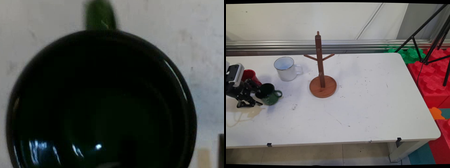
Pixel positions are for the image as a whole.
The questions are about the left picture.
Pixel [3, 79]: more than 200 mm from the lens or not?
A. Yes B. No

A

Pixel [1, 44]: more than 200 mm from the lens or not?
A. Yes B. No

A

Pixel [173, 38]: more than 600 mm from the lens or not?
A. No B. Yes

A

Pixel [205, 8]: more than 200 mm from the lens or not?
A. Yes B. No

A

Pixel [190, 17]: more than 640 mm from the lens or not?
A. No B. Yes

A

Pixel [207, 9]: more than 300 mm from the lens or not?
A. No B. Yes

A

